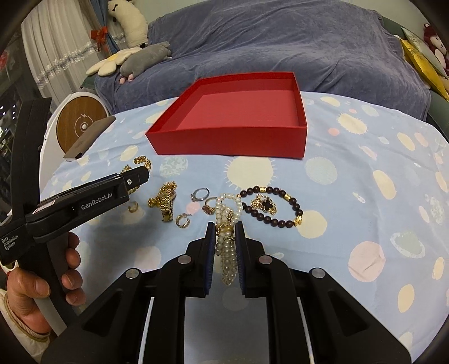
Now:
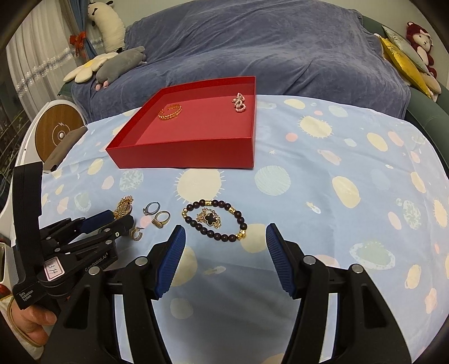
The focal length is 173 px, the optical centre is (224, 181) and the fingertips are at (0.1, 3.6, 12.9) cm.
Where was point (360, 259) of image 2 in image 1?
[398, 247]
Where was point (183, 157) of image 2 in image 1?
[232, 144]
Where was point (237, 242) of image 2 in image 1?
[294, 228]
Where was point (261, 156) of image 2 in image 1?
[308, 147]
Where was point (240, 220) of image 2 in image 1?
[296, 207]
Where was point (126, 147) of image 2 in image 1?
[169, 132]
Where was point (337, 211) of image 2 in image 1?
[379, 202]
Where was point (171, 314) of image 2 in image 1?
[222, 306]
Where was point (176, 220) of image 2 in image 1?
[229, 207]
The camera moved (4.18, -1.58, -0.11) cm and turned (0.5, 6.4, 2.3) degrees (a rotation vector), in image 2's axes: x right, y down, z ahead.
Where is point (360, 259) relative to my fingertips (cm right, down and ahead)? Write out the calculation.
Match in image 1: (398, 247)
Lens distortion: too large to triangulate
Estimated depth ~ 12.8 cm
Right of the camera ~ 14.6 cm
Down from the camera ~ 8.4 cm
From the fingertips = (right, down, depth) - fingertips = (14.6, 8.4, 12.8) - (0.1, 3.6, 12.9) = (14.5, 4.8, -0.1) cm
Would the fingertips close on that exact spot? no
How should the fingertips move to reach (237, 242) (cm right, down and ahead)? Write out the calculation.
Match in image 1: (294, 228)
Lens distortion: too large to triangulate
Estimated depth ~ 17.1 cm
Right of the camera ~ 1.3 cm
Down from the camera ~ 6.3 cm
From the fingertips = (right, down, depth) - fingertips = (1.3, 6.3, 17.1) - (0.1, 3.6, 12.9) = (1.2, 2.7, 4.2) cm
Would the fingertips close on that exact spot? no
